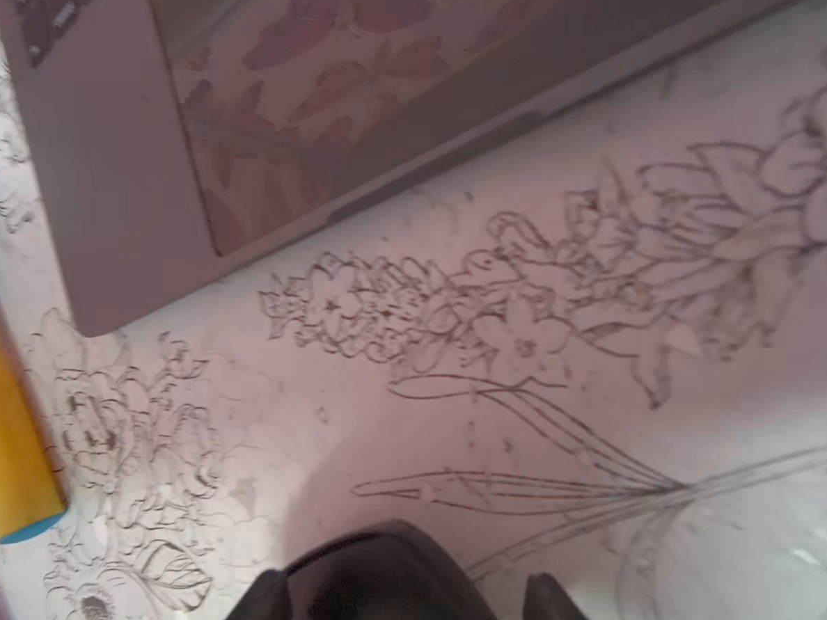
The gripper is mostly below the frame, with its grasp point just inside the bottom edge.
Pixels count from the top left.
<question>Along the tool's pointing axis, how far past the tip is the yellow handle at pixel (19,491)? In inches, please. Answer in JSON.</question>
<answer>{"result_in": 3.6}</answer>
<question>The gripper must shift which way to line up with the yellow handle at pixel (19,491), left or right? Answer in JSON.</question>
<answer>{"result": "left"}</answer>
